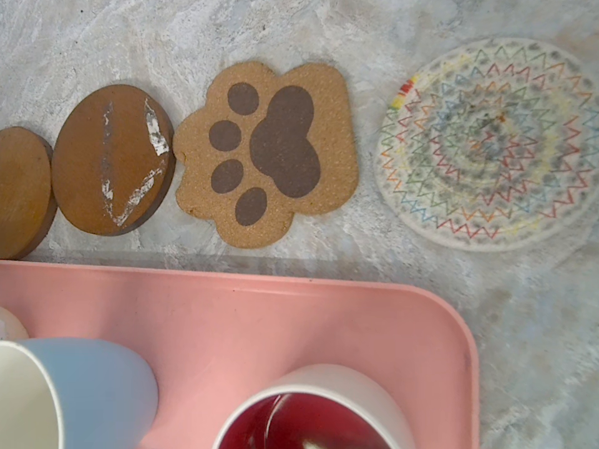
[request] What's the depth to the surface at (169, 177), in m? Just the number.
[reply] 0.293
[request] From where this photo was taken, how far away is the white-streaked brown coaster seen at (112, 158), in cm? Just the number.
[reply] 30.1
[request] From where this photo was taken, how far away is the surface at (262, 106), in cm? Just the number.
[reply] 28.7
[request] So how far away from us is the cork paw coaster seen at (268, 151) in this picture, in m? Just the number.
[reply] 0.281
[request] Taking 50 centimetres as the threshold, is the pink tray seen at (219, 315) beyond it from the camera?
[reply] no
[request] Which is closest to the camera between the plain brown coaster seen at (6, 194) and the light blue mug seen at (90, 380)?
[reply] light blue mug
